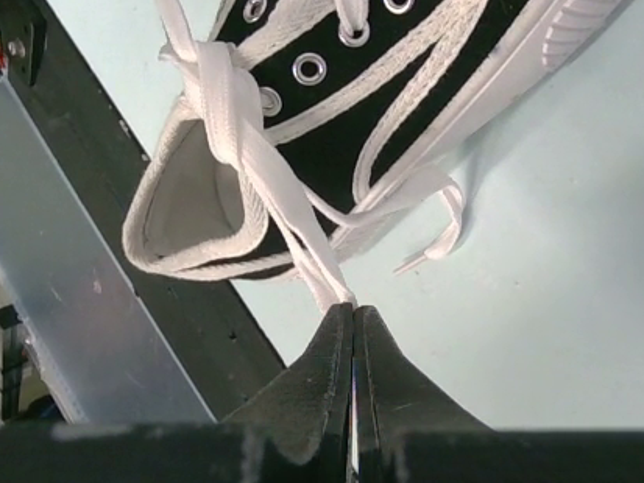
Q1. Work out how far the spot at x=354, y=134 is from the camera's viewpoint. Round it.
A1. 0.17 m

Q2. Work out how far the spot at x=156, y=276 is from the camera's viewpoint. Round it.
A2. 0.45 m

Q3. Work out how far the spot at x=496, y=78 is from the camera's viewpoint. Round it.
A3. 0.16 m

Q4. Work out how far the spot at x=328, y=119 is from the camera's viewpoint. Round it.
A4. 0.17 m

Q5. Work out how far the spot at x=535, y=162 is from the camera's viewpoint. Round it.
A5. 0.20 m

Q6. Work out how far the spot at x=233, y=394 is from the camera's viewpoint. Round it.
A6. 0.42 m

